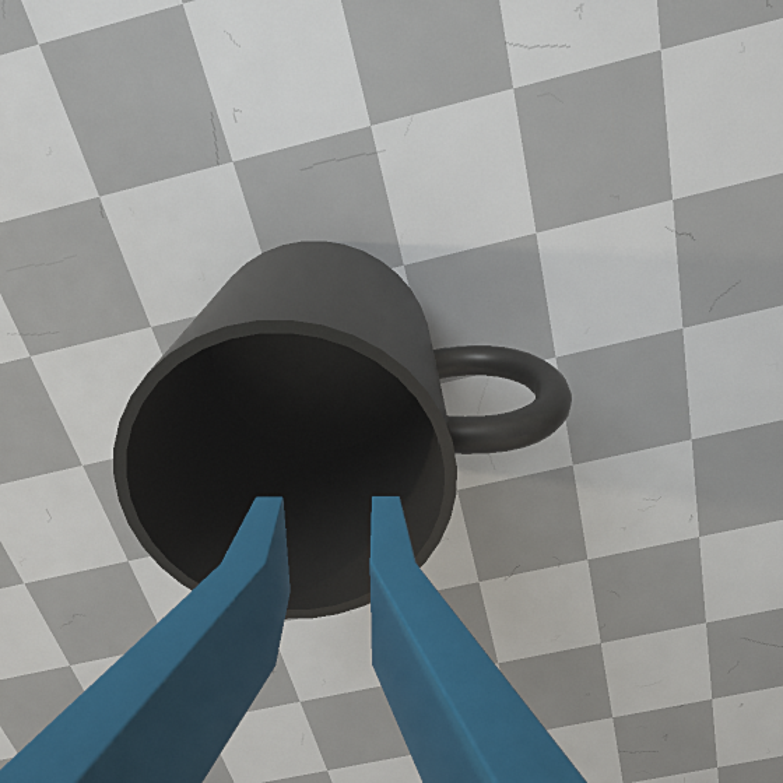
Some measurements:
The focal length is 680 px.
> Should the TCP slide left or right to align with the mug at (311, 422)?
left
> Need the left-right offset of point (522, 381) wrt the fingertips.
2.0 inches to the right
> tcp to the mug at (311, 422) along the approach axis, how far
5.2 inches
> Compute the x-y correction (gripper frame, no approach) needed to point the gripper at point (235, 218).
1.6 inches to the left / 1.3 inches up
